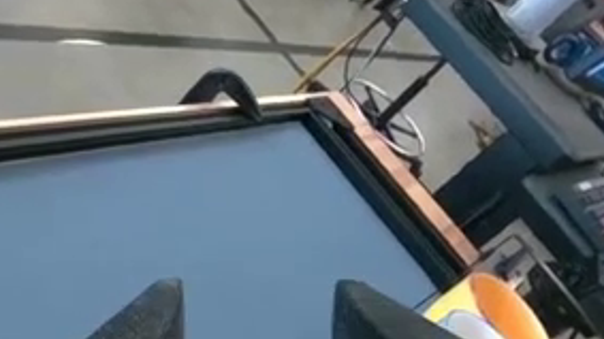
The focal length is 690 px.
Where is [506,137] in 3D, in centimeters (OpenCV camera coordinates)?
(32.2, -5.1, 117.6)

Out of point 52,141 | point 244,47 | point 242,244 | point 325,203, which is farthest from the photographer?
point 244,47

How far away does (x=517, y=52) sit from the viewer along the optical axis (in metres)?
1.271

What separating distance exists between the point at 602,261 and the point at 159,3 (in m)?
2.111

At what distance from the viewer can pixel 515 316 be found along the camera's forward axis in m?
0.563

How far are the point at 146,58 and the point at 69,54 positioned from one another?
313 millimetres

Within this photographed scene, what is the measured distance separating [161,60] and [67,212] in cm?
188.3

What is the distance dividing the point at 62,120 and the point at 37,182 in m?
0.070

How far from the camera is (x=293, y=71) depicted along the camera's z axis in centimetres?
292.9

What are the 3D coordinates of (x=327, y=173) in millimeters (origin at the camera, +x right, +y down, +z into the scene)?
(26, 5, 819)

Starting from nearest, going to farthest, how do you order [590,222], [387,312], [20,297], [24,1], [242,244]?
[387,312] → [20,297] → [242,244] → [590,222] → [24,1]

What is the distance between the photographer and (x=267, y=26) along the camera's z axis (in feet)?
10.064

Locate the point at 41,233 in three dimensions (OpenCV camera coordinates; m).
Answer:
(-0.186, 0.046, 0.471)

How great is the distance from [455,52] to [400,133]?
77.32 inches

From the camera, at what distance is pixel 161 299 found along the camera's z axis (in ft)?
0.307

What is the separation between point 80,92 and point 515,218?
49.82 inches

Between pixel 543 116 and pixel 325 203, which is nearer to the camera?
pixel 325 203

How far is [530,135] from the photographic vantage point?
1.131m

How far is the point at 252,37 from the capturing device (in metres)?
2.900

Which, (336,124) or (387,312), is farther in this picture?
(336,124)

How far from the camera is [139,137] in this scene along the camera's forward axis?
0.621 m

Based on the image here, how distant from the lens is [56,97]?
6.009 feet

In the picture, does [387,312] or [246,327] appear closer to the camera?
[387,312]
